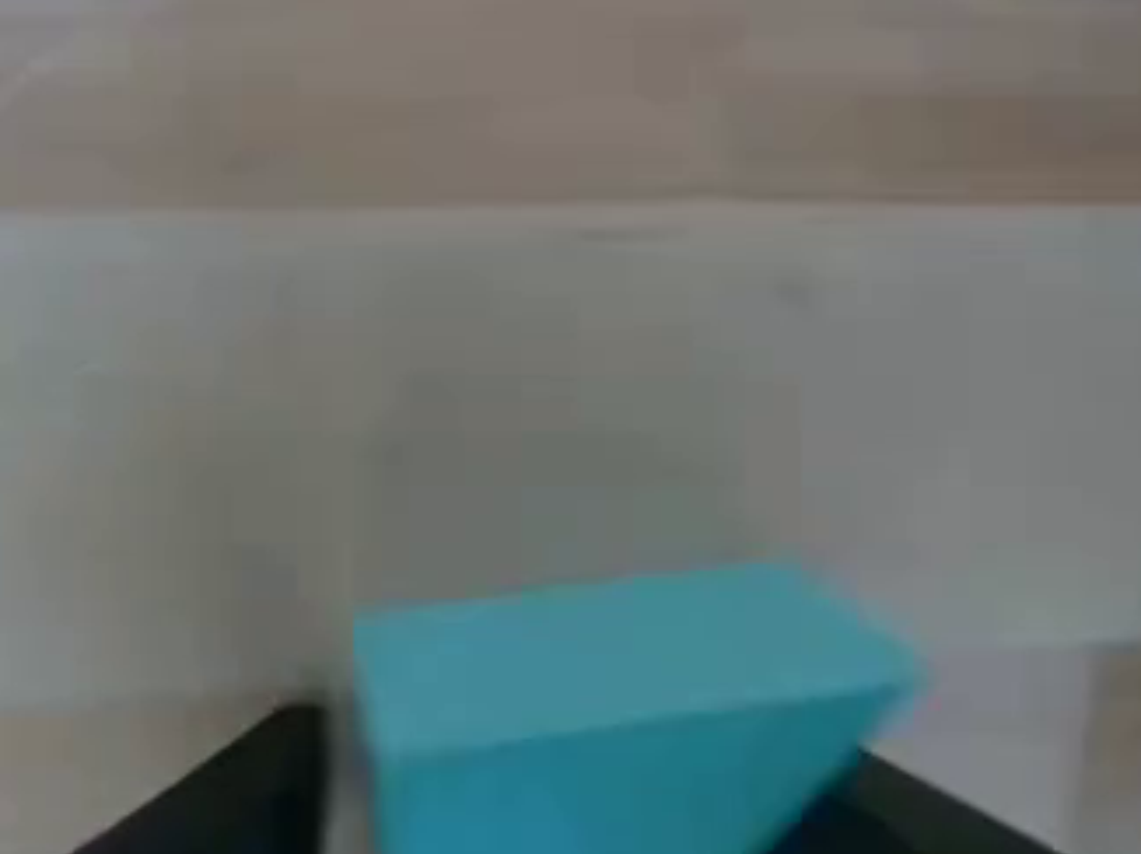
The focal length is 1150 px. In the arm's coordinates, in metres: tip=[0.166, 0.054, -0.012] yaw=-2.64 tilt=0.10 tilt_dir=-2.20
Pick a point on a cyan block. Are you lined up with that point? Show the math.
Cyan block: at (614, 726)
Where the gripper would land: (538, 758)
Offset right in the image ≈ 0.001 m
Offset up in the image ≈ 0.015 m
Image right, in the arm's axes = (cos(yaw), sin(yaw)) = (cos(-2.64), sin(-2.64)) = (-0.877, -0.481)
Image up, in the arm's axes = (-sin(yaw), cos(yaw)) = (0.481, -0.877)
Move = offset right × image right + offset up × image up = 0.001 × (-0.877, -0.481) + 0.015 × (0.481, -0.877) = (0.006, -0.014) m
Goal = tip + move = (0.166, 0.054) + (0.006, -0.014) = (0.172, 0.040) m
Distance to move = √(0.006² + (-0.014)²) = 0.015 m
Lined up (within 0.02 m)? 0.015 < 0.02, so yes
